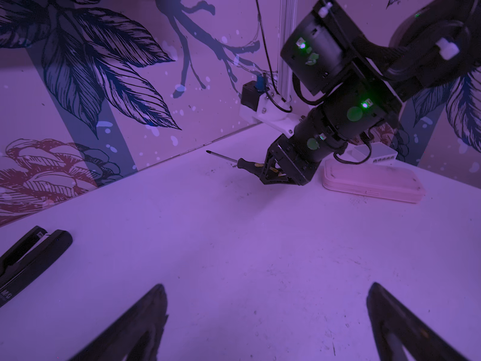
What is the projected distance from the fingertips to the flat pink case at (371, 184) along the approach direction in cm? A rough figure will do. 31 centimeters
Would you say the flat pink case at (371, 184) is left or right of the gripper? right
